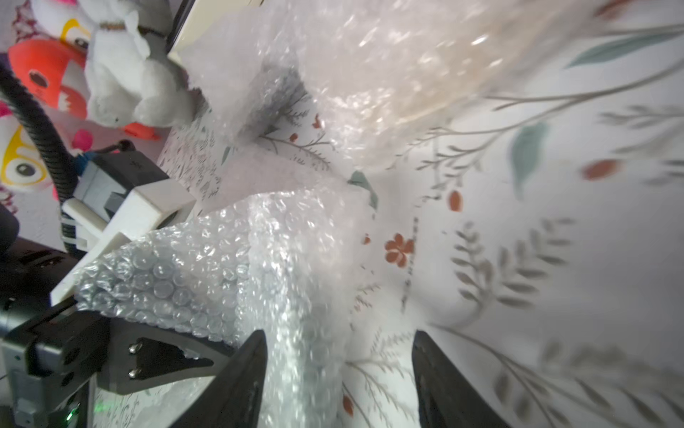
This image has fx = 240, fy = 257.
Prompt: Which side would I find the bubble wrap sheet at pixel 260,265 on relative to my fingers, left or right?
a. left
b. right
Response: a

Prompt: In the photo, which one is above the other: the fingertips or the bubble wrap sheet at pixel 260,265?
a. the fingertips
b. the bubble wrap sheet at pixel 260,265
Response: b

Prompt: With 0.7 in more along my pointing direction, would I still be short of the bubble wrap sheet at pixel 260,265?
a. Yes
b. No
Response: a

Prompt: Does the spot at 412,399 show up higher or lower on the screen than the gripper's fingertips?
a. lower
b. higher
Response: a

